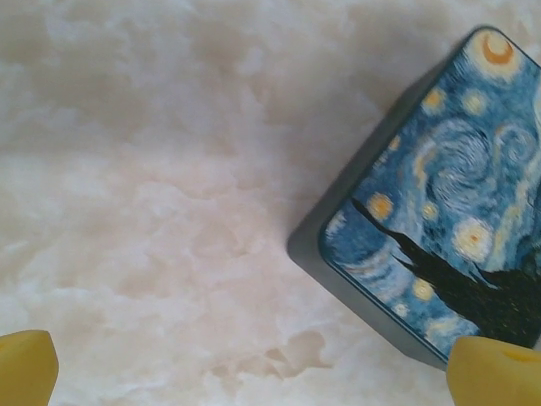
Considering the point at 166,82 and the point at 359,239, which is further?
the point at 166,82

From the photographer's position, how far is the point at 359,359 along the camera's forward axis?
266 millimetres

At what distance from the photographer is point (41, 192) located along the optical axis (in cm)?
24.0

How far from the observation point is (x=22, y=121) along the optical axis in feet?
0.80

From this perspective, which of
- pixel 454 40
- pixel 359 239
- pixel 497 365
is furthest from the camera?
pixel 454 40

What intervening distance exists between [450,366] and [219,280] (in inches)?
6.96

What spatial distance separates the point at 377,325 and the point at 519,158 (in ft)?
0.41

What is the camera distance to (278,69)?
286 mm

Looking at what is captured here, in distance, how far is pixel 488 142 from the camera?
0.22 metres

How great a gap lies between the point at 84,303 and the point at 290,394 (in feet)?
0.47

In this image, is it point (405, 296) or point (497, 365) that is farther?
point (405, 296)

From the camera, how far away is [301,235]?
0.797ft

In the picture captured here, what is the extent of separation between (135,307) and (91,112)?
13.0cm

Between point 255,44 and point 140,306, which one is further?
point 255,44

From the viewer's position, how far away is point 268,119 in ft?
0.92

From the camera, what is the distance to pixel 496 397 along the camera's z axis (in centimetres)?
7.9

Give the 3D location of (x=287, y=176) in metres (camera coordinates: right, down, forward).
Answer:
(0.012, -0.018, 0.275)

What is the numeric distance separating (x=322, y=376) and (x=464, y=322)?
0.10 m

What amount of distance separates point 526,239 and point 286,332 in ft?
0.49

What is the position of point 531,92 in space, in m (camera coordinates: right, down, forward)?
(0.150, -0.063, 0.233)

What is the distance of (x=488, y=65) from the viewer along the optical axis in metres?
0.23

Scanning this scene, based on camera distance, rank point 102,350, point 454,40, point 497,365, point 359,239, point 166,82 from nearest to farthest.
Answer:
point 497,365 < point 359,239 < point 102,350 < point 166,82 < point 454,40

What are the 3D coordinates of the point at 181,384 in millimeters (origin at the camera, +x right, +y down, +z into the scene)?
(-56, 113, 240)
